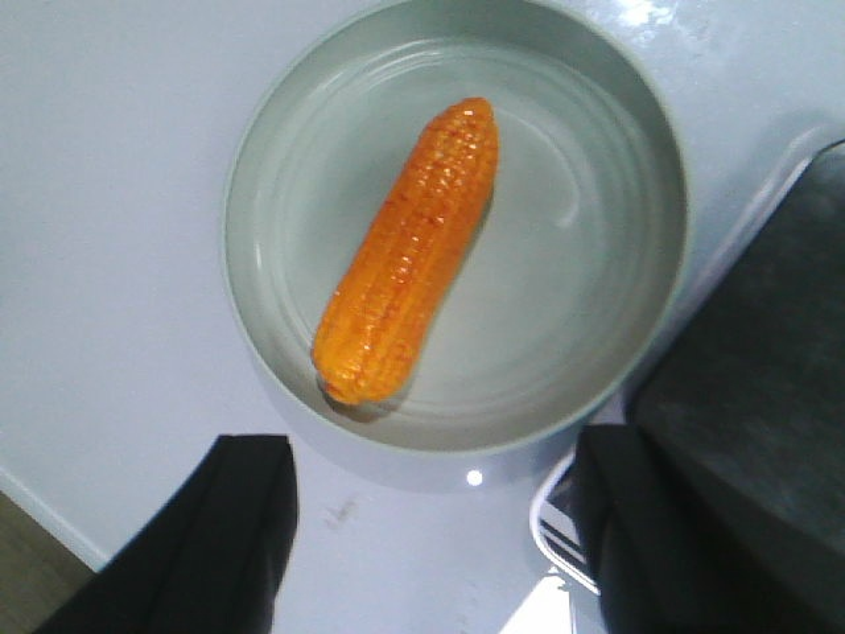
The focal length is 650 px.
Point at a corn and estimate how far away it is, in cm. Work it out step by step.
Location: (394, 284)
Opposite edges: (340, 402), (479, 98)
Size in the image = √((479 − 340)² + (402 − 98)²) = 334 px
Real size ≈ 13.3 cm
Distance = focal length × real size ÷ size in the image = 650 × 13.3 ÷ 334 = 25.9 cm
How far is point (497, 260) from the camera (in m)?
0.285
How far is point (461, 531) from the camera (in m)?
0.287
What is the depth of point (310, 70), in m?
0.286
